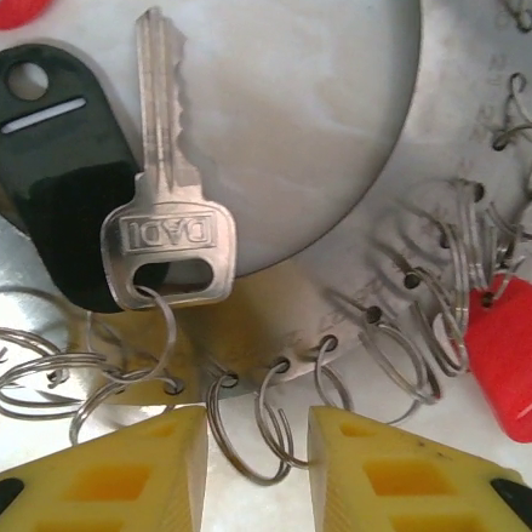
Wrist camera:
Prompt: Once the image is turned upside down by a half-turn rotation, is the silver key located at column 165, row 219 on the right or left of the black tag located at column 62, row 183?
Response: left

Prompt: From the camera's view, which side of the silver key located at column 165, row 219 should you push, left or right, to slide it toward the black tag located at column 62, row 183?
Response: right

